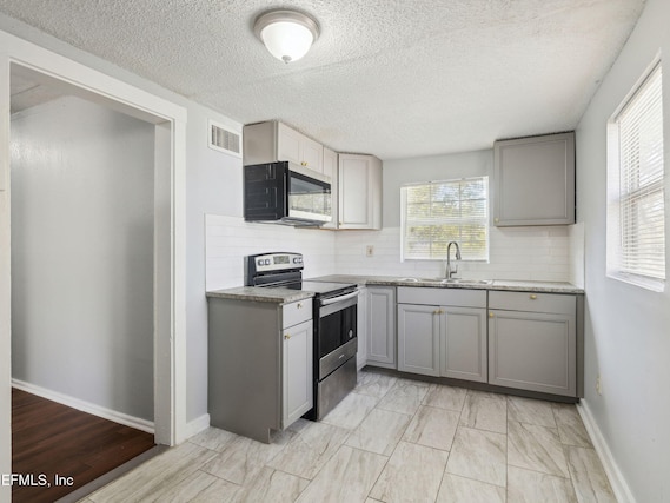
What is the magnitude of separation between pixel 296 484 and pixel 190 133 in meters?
2.25

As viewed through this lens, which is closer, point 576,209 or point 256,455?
point 256,455

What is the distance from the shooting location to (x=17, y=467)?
6.76 feet

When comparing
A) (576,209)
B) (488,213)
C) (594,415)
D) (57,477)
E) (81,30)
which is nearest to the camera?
(81,30)

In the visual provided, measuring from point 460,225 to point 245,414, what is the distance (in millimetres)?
2798

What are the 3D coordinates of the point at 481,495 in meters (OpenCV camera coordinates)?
(0.73, 1.23, 1.86)

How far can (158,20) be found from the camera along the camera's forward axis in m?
1.60

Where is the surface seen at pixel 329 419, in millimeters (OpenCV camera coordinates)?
(-48, 1225, 2649)

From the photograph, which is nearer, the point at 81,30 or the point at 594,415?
the point at 81,30

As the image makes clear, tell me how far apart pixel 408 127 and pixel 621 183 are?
1.54m

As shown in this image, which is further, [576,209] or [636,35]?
[576,209]

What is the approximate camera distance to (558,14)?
162 centimetres

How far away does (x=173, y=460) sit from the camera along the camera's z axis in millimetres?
2129

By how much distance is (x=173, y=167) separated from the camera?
230cm

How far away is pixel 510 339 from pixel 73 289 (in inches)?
141

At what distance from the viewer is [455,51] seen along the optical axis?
1897 mm

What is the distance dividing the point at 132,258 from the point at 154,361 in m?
0.74

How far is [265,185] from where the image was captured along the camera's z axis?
2.85 m

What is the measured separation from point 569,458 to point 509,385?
0.93 metres

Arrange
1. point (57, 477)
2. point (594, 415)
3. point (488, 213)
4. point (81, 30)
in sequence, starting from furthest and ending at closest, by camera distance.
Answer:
point (488, 213) > point (594, 415) > point (57, 477) > point (81, 30)

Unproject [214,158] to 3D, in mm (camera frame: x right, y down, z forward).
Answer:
(-892, -687, 2650)

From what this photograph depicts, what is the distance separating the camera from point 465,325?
10.7 feet

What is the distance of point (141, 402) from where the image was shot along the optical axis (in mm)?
2513
